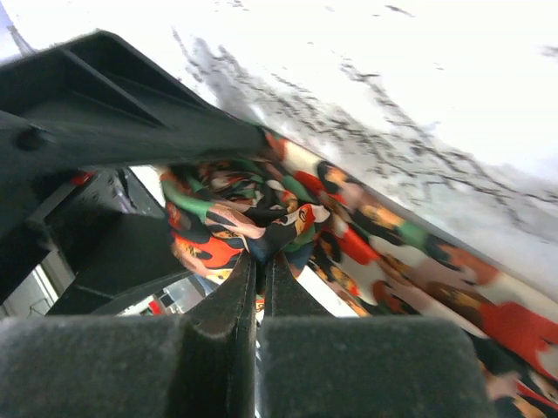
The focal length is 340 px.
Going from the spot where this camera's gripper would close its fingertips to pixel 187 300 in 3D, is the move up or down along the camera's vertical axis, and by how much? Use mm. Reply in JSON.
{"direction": "down", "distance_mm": 155}

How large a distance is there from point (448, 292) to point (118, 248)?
0.17 meters

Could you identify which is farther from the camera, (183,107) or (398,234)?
(183,107)

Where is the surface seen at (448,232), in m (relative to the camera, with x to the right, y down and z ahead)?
(0.050, 0.006, 0.102)

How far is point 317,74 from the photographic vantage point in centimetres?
10.9

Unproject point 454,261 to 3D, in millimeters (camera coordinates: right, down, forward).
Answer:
(52, 15, 101)

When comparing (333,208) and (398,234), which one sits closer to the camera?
(398,234)

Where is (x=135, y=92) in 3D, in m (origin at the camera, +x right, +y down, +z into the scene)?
(-0.057, -0.046, 0.133)

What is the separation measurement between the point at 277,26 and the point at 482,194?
80mm

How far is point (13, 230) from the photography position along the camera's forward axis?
14.5 centimetres

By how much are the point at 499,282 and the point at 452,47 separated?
2.48 inches

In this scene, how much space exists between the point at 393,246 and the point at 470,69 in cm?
6.2

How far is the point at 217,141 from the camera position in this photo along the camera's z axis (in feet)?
0.43

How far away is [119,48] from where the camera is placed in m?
0.13

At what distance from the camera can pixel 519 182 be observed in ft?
0.26

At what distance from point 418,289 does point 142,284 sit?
138 millimetres

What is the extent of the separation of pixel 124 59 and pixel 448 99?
118 mm

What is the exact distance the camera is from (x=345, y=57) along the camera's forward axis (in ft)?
0.32

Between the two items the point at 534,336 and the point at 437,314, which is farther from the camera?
the point at 437,314

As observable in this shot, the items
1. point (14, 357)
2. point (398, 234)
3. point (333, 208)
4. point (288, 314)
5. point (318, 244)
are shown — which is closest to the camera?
point (14, 357)

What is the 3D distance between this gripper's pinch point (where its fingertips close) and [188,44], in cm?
10.5

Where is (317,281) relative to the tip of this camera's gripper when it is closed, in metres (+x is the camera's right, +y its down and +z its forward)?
(0.026, 0.019, 0.037)

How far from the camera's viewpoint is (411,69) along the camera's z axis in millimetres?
84

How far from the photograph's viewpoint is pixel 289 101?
0.414 ft

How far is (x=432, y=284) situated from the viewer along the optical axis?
0.11 metres

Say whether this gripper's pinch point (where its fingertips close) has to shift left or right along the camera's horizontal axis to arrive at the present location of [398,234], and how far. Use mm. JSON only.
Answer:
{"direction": "right", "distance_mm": 45}

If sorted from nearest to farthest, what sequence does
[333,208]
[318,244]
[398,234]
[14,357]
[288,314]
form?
[14,357] < [288,314] < [398,234] < [333,208] < [318,244]
